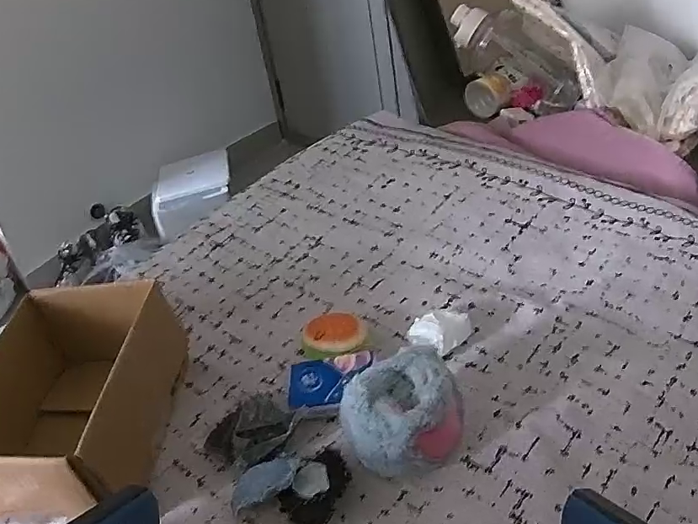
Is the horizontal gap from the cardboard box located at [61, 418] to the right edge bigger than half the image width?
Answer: Yes.
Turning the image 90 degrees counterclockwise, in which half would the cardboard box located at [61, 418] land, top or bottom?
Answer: Bottom.
